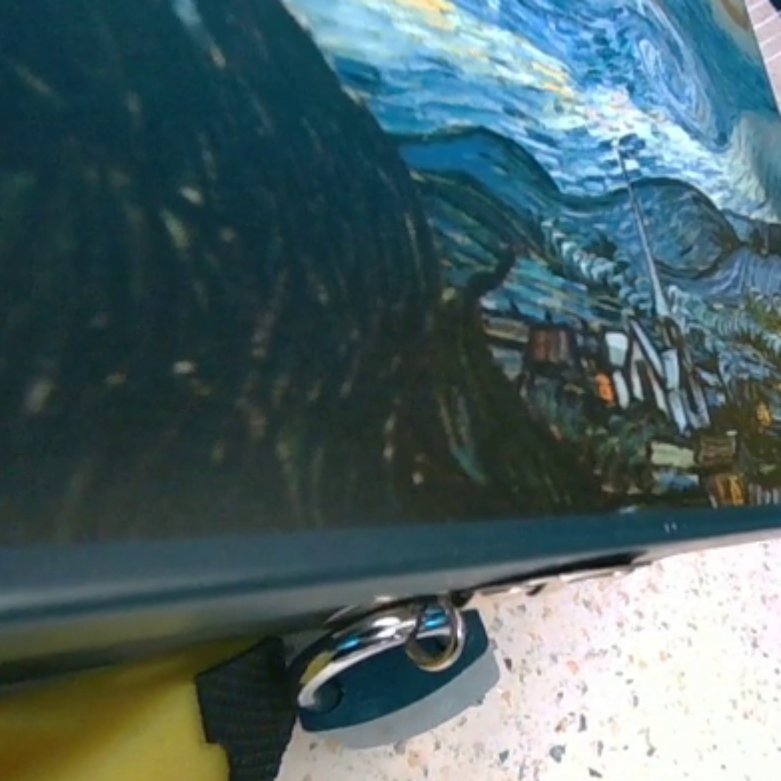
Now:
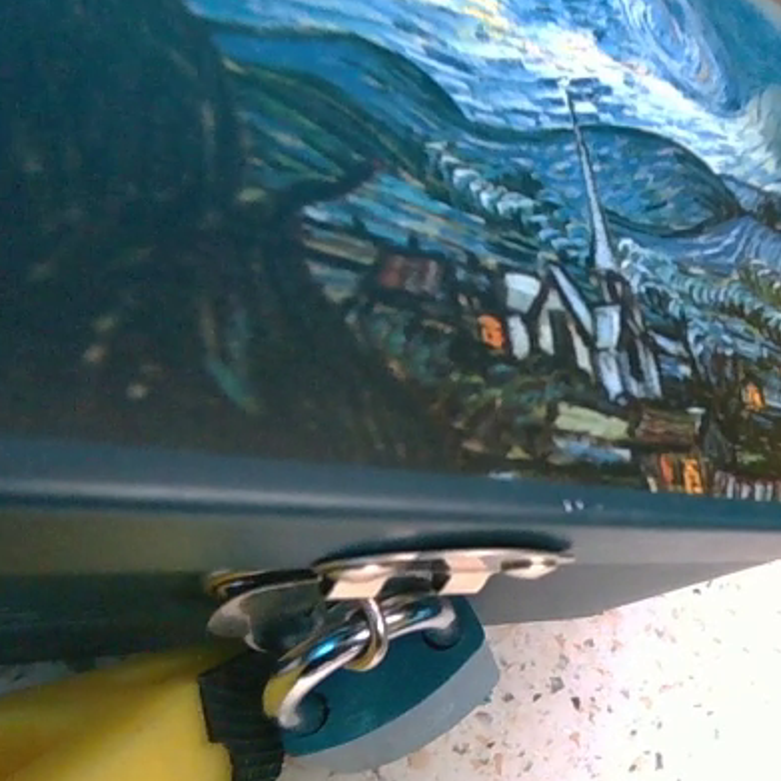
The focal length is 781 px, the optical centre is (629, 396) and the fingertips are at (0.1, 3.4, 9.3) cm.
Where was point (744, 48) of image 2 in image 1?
[723, 78]
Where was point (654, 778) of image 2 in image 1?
[577, 738]
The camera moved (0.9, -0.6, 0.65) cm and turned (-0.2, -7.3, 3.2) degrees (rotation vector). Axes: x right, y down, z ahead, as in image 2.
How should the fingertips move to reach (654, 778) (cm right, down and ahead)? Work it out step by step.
Same point in image 1: (577, 738)
Lens distortion: small
Corrected for the turn = (577, 738) rotated by (0.2, 7.3, -3.2) degrees = (696, 735)
Parallax in y = 735 − 778 = -43 px
Pixels from centre = 735 − 396 = 339 px
Depth = (focal length × move down − pixels from centre × move ahead) ÷ parallax = (781 × (-0.6) − 339 × 0.65) ÷ (-43) = (-468.6 − 220.35) ÷ (-43) = -688.95 ÷ (-43) = 16.0 cm
Right of the camera = (x − centre x) × depth ÷ focal length = (654 − 629) × 16.0 ÷ 781 = 0.5 cm
Down from the camera = (y − centre y) × depth ÷ focal length = (778 − 396) × 16.0 ÷ 781 = 7.8 cm
From the fingertips = (right, down, depth) − fingertips = (0.5, 7.8, 16.0) − (0.1, 3.4, 9.3) = (0.4, 4.4, 6.7) cm
Between the fingers? no
